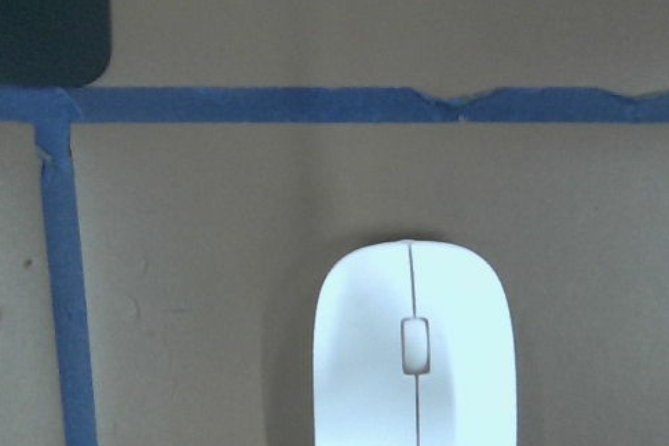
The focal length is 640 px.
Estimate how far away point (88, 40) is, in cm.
17.6
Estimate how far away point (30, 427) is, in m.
0.201
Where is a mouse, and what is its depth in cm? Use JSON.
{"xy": [415, 365], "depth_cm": 17.7}
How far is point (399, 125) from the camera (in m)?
0.184
